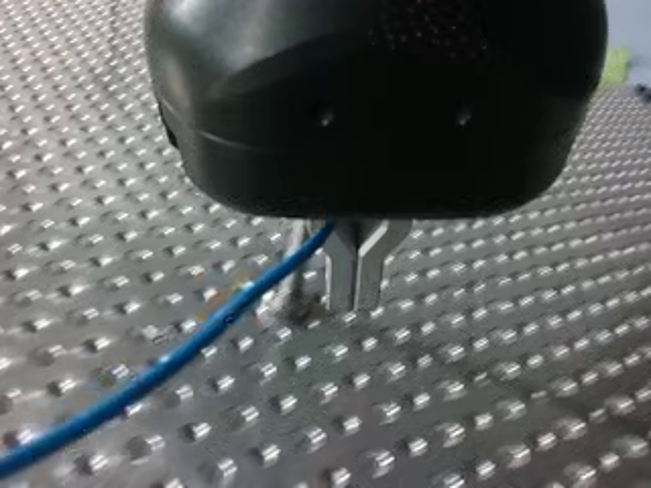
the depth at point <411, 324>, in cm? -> 23.2 cm
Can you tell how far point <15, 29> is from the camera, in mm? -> 417 mm
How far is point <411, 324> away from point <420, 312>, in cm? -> 1.0 cm
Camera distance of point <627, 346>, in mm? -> 250 mm
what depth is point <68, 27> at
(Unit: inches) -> 17.4 in
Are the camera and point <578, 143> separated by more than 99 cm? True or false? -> false
